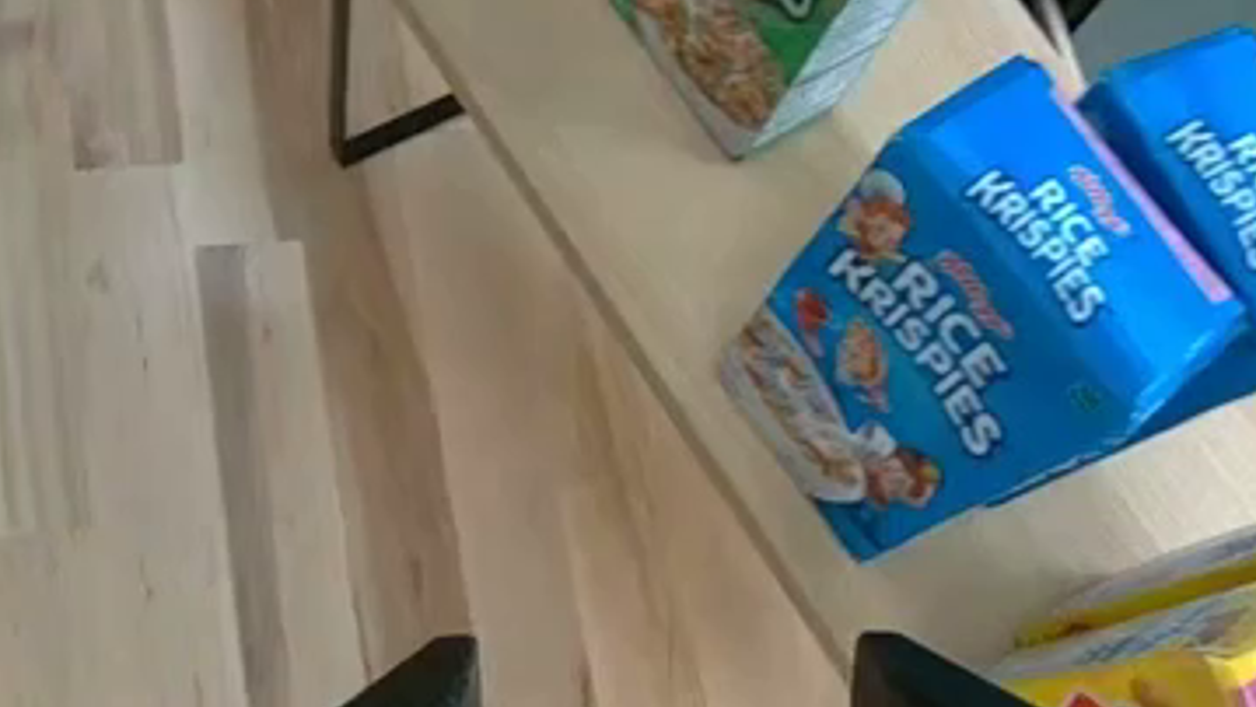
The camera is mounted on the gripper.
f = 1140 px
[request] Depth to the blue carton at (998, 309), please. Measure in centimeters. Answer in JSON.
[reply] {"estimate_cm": 22.9}
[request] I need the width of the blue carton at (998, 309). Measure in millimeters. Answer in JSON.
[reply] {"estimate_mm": 73}
